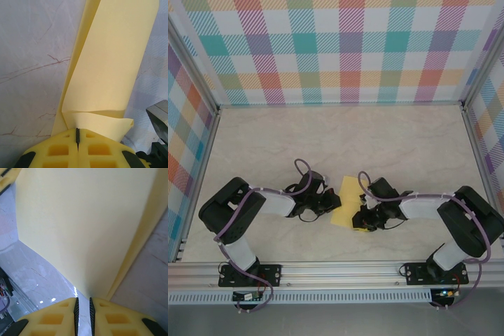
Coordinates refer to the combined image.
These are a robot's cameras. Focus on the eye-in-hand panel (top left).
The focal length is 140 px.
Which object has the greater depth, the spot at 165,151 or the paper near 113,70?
The spot at 165,151 is the more distant one.
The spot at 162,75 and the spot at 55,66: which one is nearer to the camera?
The spot at 55,66.
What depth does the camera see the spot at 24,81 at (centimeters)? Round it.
Depth: 6 cm.
